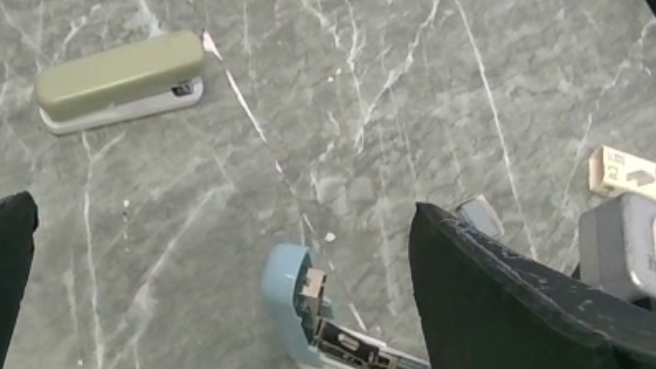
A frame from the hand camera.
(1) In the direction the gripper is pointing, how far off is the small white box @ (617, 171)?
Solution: 0.191 metres
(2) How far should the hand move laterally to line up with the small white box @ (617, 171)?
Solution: right by 0.264 metres
